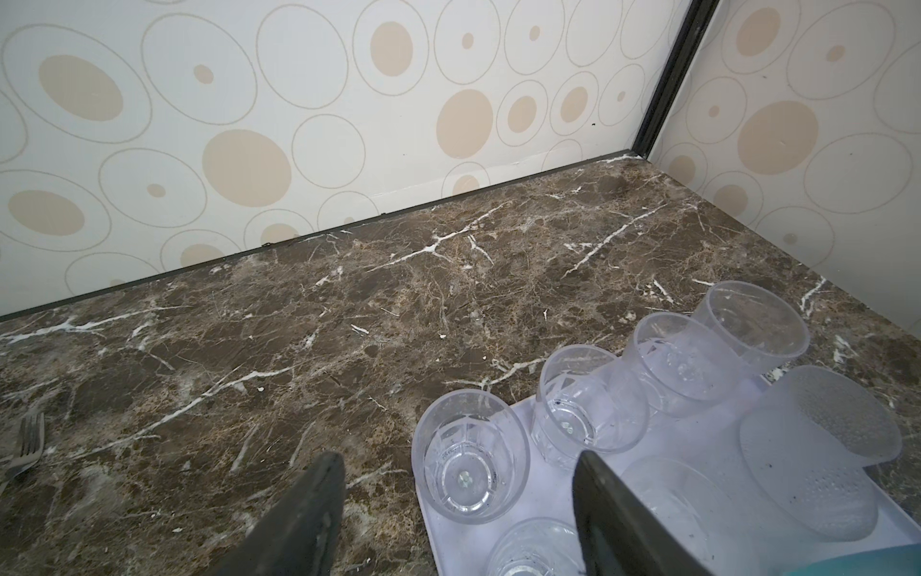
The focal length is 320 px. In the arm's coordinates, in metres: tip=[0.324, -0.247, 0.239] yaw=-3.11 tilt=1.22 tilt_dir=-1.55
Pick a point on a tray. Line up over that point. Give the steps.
Tray: pixel (462, 545)
Going straight down, the gripper lands at: (447, 563)
Error right in the image ≈ 0.011 m
Error up in the image ≈ 0.012 m
Image right, in the arm's axes = (cos(yaw), sin(yaw)) = (cos(-3.11), sin(-3.11)) = (-1.000, -0.032)
Image up, in the arm's axes = (-sin(yaw), cos(yaw)) = (0.032, -1.000)
Move = error right · image right + error up · image up = 0.011 · (-1.000, -0.032) + 0.012 · (0.032, -1.000) = (-0.011, -0.012) m
Goal = tip + move = (0.324, -0.247) + (-0.011, -0.012) = (0.313, -0.259) m
Length of the move = √((-0.011)² + (-0.012)²) = 0.016 m
Lined up already (within 0.02 m)? 0.016 < 0.02, so yes
